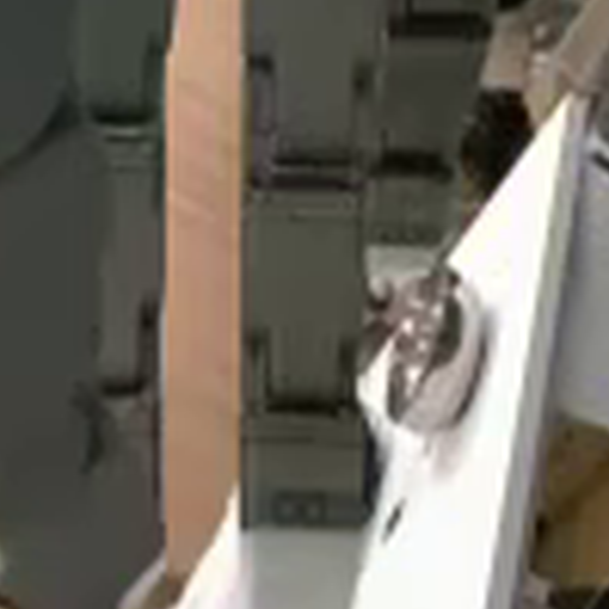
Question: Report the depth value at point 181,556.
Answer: 2.404 m

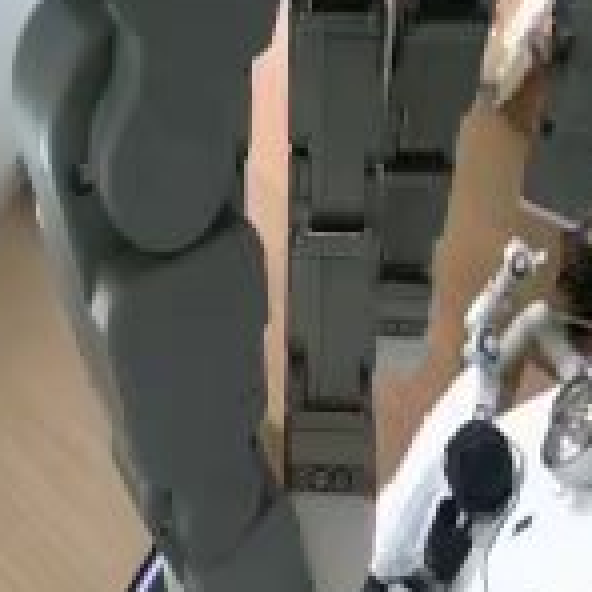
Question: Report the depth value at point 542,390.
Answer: 2.051 m

